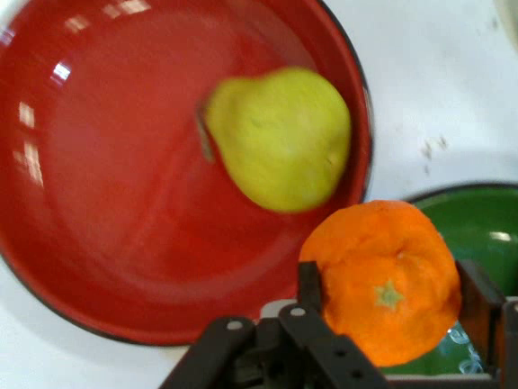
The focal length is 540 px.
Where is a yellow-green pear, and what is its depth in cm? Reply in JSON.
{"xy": [278, 138], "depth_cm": 28.0}
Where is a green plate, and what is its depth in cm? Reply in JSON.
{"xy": [504, 221], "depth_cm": 33.2}
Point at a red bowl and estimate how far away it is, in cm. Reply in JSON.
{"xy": [107, 203], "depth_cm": 35.7}
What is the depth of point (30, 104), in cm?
36.0
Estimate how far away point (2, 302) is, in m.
0.357
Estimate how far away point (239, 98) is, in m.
0.298
